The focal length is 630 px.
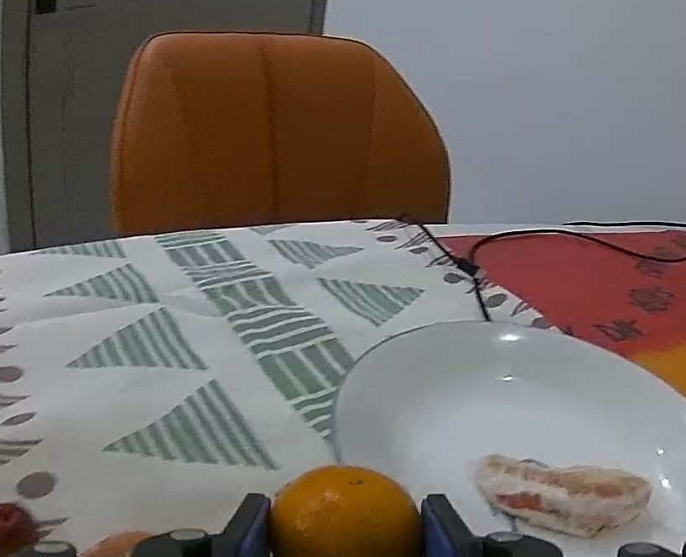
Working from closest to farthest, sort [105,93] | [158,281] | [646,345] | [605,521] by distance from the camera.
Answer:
[605,521], [158,281], [646,345], [105,93]

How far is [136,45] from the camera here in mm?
1502

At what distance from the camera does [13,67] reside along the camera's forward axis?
1.36m

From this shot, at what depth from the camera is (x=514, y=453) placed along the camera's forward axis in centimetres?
30.1

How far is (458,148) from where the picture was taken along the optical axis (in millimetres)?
1300

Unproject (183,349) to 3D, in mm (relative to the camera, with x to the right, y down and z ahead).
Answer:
(-93, 40, 353)

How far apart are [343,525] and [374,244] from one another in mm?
426

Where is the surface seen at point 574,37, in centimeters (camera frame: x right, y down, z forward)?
(39.5, -43.0, 97.8)

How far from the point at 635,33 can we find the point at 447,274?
66.1cm

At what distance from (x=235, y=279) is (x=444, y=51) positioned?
1.03 metres

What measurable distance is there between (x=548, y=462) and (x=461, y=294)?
7.44 inches

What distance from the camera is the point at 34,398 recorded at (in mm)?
293

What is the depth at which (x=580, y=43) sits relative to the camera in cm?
96.7

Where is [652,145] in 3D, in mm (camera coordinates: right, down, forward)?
(477, -220, 873)

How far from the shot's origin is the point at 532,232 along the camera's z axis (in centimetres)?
65.2

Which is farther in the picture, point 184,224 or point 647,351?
point 184,224

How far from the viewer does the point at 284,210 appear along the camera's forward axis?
836 mm

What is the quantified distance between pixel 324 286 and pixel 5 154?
1358 mm

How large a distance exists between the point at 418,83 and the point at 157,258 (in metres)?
1.07

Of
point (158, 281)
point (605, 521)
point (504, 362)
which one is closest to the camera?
point (605, 521)

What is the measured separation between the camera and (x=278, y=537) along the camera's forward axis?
0.432 feet

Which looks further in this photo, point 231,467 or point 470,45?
point 470,45

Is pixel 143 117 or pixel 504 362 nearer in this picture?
pixel 504 362
